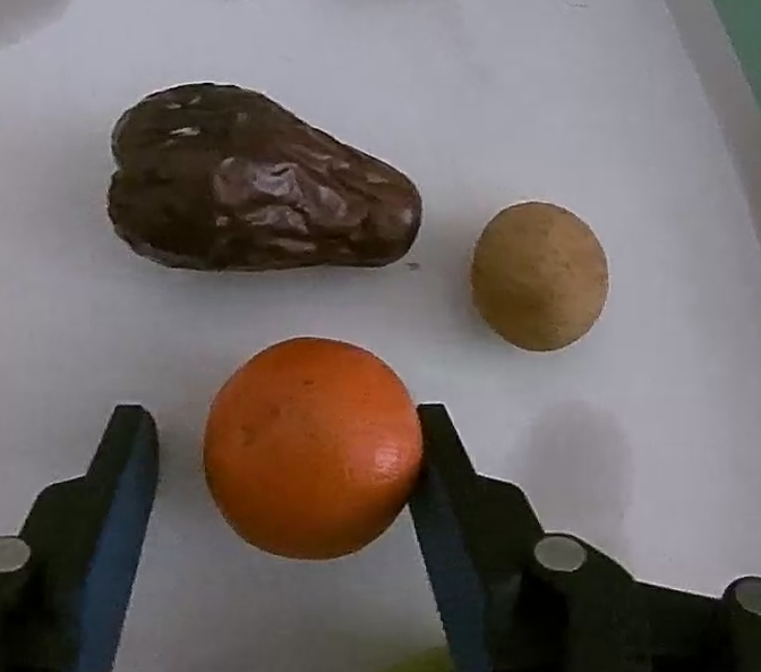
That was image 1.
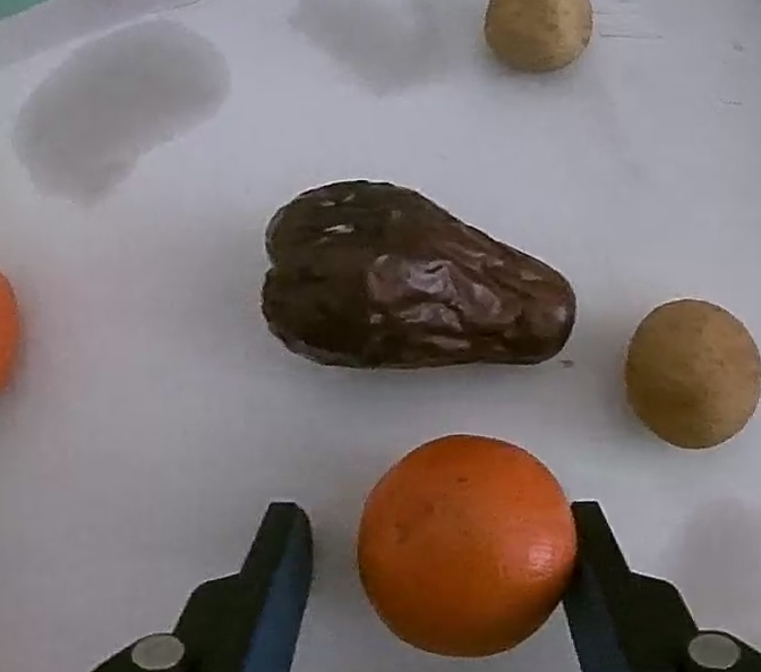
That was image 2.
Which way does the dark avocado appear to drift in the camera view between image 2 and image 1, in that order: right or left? left
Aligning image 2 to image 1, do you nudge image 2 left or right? left
